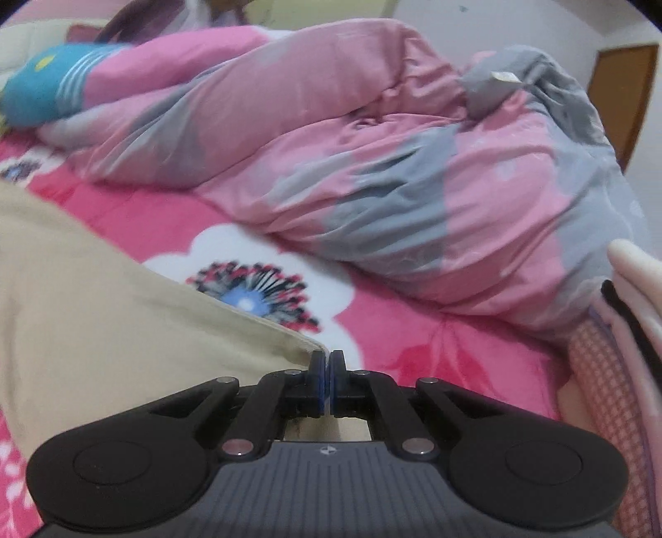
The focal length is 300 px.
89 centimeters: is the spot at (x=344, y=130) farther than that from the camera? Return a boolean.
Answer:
False
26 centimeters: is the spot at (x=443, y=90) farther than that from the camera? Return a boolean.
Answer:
True
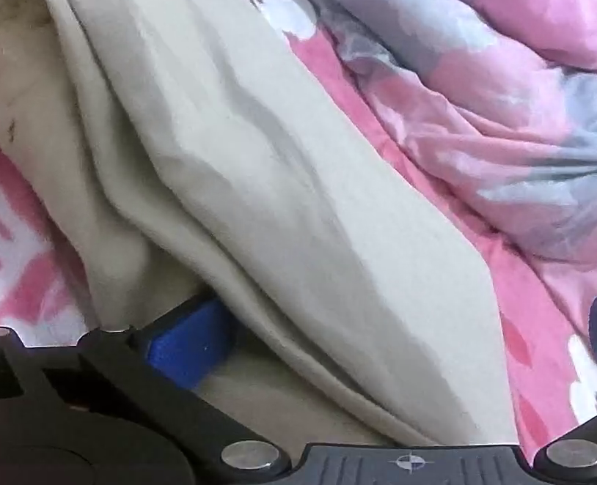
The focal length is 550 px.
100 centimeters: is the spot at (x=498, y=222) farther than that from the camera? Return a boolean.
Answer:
False
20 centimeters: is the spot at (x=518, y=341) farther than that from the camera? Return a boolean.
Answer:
True
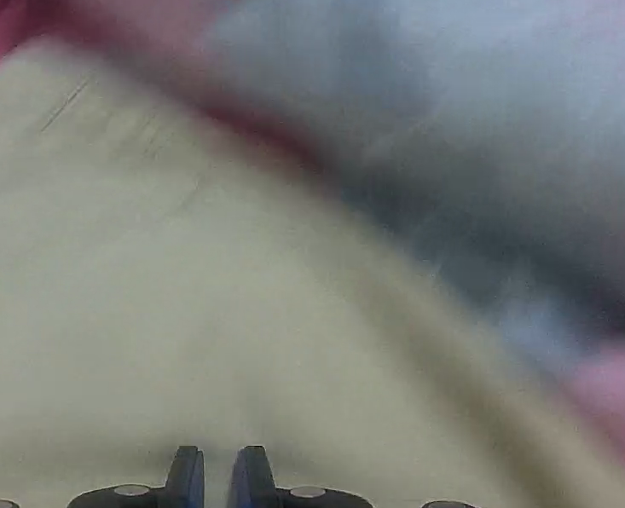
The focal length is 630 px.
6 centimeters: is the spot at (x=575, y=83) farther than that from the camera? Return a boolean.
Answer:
True
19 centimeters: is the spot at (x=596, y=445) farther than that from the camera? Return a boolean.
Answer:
False
